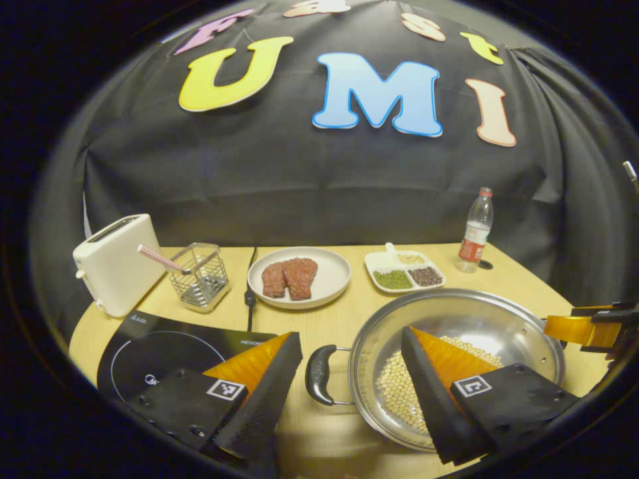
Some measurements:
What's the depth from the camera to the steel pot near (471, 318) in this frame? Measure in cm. 22.7 cm.
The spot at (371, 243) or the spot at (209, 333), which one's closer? The spot at (209, 333).
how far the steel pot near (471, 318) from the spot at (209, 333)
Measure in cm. 35.5 cm.
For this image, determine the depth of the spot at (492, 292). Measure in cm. 34.4 cm.
